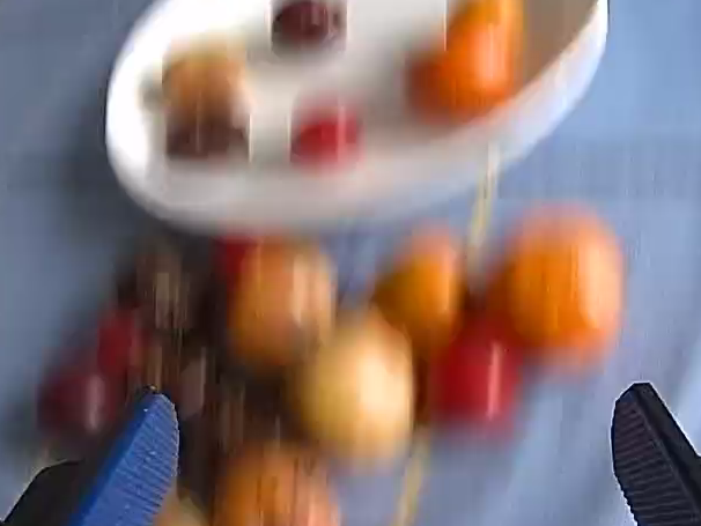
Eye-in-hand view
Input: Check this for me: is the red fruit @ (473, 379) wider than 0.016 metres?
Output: yes
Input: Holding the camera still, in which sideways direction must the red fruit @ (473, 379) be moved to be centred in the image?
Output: left
